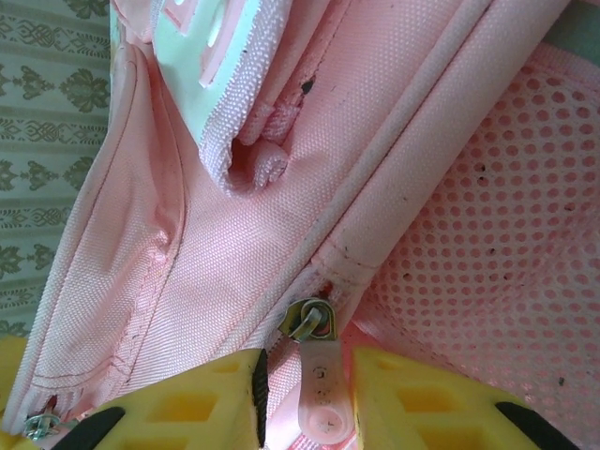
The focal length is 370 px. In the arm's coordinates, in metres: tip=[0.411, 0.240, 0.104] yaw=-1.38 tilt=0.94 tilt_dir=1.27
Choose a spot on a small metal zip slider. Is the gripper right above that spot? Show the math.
Small metal zip slider: at (325, 421)
Going straight down, the gripper lands at: (307, 364)
Error right in the picture ≈ 0.015 m
Error up in the picture ≈ -0.005 m
Picture right, in the arm's axes = (cos(yaw), sin(yaw)) = (cos(-1.38), sin(-1.38)) = (0.190, -0.982)
Picture up, in the arm's axes = (-sin(yaw), cos(yaw)) = (0.982, 0.190)
Move = error right × picture right + error up × picture up = 0.015 × (0.190, -0.982) + (-0.005) × (0.982, 0.190) = (-0.002, -0.016) m
Goal = tip + move = (0.411, 0.240) + (-0.002, -0.016) = (0.409, 0.224) m
Distance to move = √((-0.002)² + (-0.016)²) = 0.016 m
Lined up (within 0.02 m)? 0.016 < 0.02, so yes
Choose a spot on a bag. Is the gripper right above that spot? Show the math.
Bag: at (263, 182)
Going straight down, the gripper lands at: (307, 364)
Error right in the picture ≈ -0.002 m
Error up in the picture ≈ 0.046 m
Picture right, in the arm's axes = (cos(yaw), sin(yaw)) = (cos(-1.38), sin(-1.38)) = (0.190, -0.982)
Picture up, in the arm's axes = (-sin(yaw), cos(yaw)) = (0.982, 0.190)
Move = error right × picture right + error up × picture up = -0.002 × (0.190, -0.982) + 0.046 × (0.982, 0.190) = (0.045, 0.011) m
Goal = tip + move = (0.411, 0.240) + (0.045, 0.011) = (0.456, 0.251) m
Distance to move = √(0.045² + 0.011²) = 0.046 m
Lined up (within 0.02 m)? 0.046 ≥ 0.02, so no
